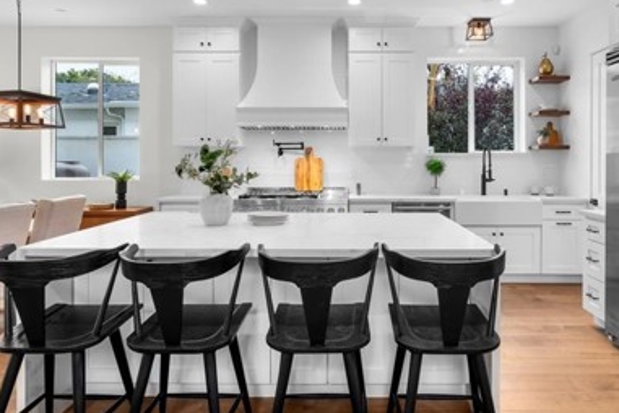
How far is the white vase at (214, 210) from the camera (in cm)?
266.0
